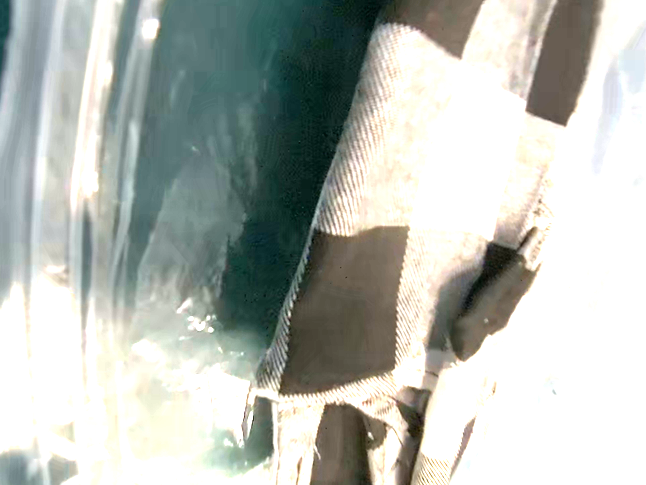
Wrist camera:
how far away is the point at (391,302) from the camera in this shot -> 11.9 cm
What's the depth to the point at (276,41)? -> 10.3 cm
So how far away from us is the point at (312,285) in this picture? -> 10.3 cm
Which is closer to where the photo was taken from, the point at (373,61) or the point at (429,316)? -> The point at (373,61)
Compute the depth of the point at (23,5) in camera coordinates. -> 7.1 cm
